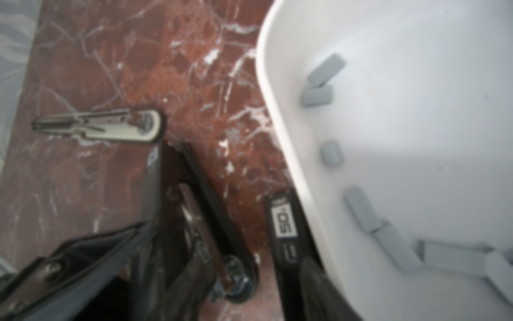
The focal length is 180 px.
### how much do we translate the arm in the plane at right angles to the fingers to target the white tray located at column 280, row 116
1.8cm to the right, 6.4cm up.

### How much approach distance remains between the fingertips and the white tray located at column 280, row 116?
3.5cm.

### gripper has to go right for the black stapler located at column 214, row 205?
No.

